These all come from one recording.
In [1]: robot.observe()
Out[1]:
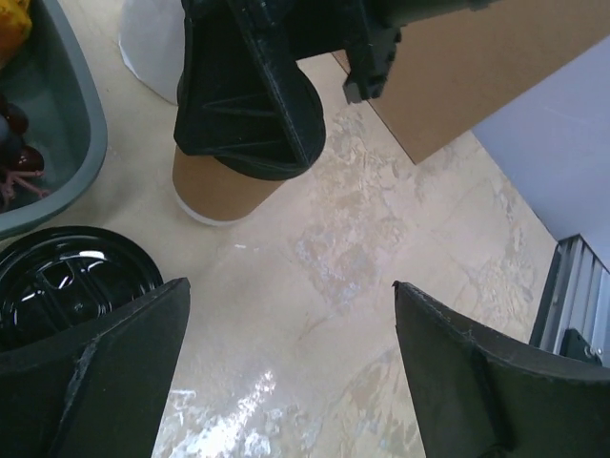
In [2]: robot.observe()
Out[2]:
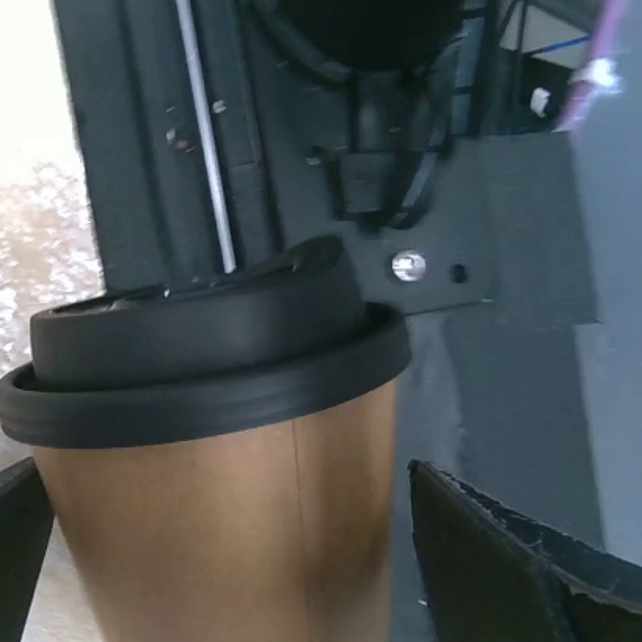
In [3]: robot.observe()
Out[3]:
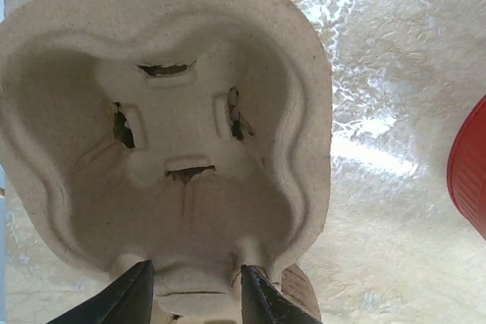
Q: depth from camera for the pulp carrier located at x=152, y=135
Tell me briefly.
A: Depth: 15.8 cm.
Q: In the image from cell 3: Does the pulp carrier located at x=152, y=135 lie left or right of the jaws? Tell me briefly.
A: The answer is left.
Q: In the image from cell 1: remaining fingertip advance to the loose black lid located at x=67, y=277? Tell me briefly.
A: 4.2 cm from the fingertips.
